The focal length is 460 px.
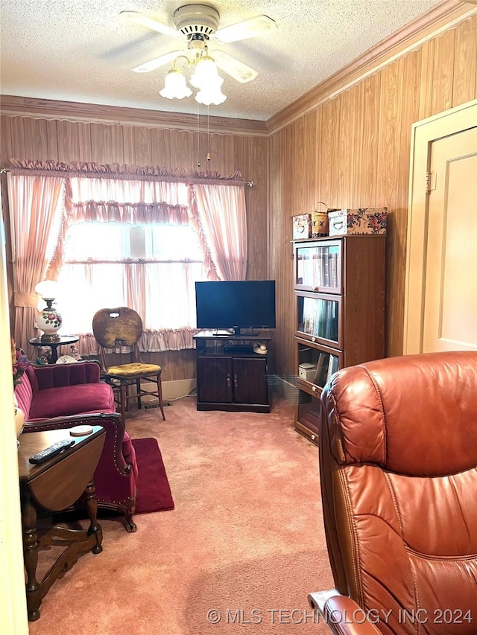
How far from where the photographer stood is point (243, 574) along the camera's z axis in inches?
85.0

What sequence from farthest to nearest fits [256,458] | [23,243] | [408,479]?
[23,243] > [256,458] > [408,479]

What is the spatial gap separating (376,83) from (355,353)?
1.94 meters

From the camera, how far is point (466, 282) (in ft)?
8.74

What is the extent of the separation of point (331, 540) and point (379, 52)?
10.4ft

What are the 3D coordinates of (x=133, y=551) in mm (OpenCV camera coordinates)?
(-536, 1197, 2352)

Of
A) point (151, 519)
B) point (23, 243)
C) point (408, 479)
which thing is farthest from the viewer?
point (23, 243)

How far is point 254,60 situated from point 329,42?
0.57 m

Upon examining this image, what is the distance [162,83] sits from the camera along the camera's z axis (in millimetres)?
3822

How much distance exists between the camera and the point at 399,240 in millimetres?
3131

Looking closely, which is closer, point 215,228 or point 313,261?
point 313,261

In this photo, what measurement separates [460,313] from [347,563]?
1905 mm

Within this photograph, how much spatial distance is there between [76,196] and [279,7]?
8.27 ft

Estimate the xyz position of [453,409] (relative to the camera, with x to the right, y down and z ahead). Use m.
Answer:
(0.63, 0.27, 1.36)

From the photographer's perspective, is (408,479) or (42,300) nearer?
(408,479)

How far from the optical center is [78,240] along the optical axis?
4.41 metres

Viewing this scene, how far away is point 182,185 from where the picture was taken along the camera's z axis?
15.4 ft

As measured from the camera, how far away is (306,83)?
385 centimetres

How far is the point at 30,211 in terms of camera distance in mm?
4156

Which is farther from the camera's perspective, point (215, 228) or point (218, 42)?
point (215, 228)

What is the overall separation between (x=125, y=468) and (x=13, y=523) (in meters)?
1.63

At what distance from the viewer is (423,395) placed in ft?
4.43

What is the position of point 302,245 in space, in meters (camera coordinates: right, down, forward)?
(0.53, -0.60, 3.79)
